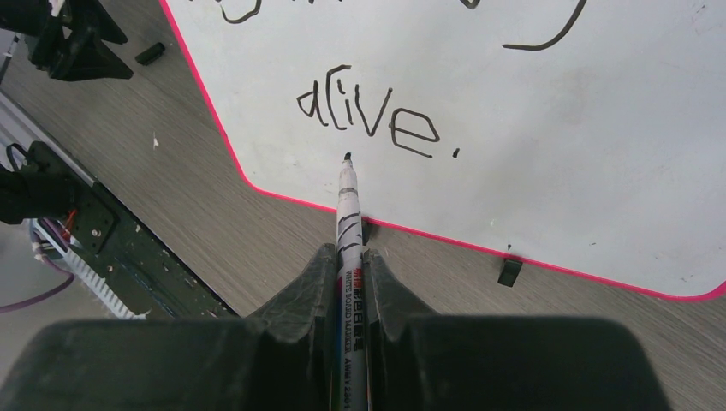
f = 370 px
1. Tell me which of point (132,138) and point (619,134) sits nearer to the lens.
Point (619,134)
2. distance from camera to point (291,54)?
25.3 centimeters
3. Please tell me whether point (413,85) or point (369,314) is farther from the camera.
Point (413,85)
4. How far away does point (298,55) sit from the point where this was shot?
25.1 centimeters
